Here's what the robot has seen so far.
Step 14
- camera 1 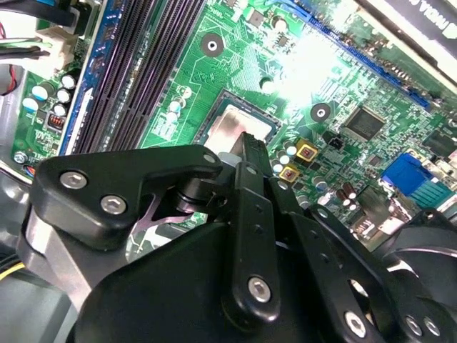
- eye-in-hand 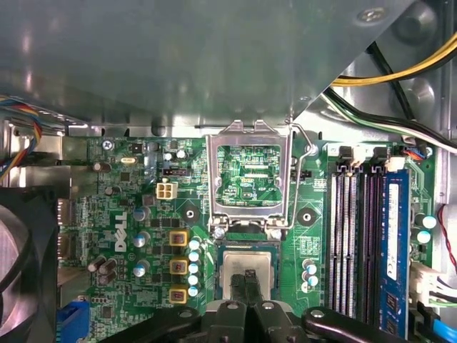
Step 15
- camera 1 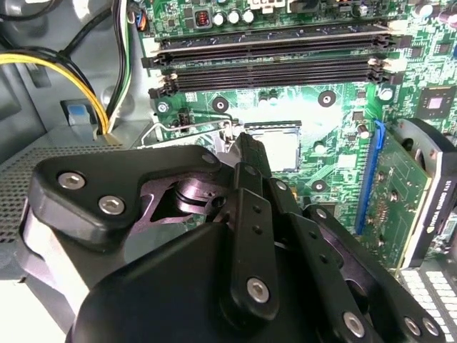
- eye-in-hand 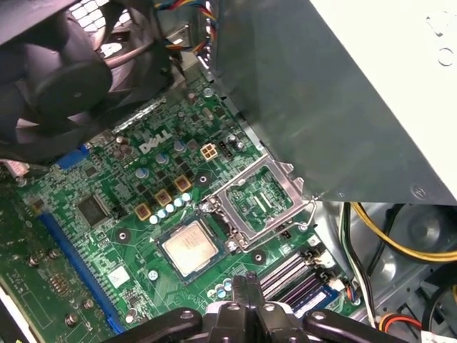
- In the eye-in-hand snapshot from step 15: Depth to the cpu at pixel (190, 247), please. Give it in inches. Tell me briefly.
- 8.3 inches from the camera.
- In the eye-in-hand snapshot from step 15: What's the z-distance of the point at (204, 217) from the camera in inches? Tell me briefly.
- 8.6 inches, roughly.
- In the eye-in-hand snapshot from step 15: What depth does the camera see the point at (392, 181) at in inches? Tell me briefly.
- The camera is 4.4 inches from the point at (392, 181).
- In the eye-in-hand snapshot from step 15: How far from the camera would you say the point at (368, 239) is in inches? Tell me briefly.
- Depth: 9.4 inches.
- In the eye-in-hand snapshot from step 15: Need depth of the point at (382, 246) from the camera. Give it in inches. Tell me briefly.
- Roughly 9.3 inches from the viewpoint.
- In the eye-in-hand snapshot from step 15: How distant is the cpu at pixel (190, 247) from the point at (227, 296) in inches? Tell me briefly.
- Estimated: 1.9 inches.
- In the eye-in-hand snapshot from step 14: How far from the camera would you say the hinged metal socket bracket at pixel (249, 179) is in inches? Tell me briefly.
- Depth: 7.2 inches.
